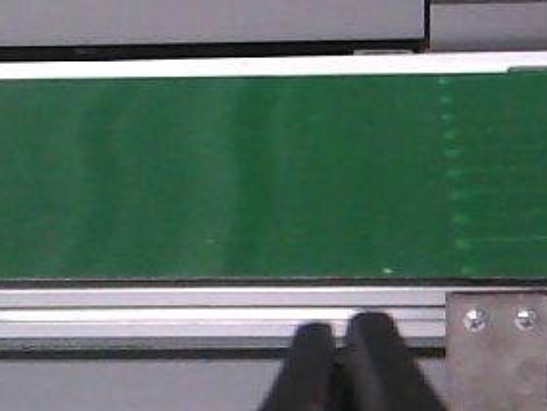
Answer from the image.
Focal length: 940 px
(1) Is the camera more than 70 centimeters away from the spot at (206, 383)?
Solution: nope
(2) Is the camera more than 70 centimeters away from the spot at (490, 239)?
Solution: nope
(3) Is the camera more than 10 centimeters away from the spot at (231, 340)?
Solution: yep
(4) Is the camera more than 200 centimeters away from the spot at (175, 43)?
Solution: nope
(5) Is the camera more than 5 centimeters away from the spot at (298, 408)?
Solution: yep
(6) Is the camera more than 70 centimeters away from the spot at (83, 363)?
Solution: nope
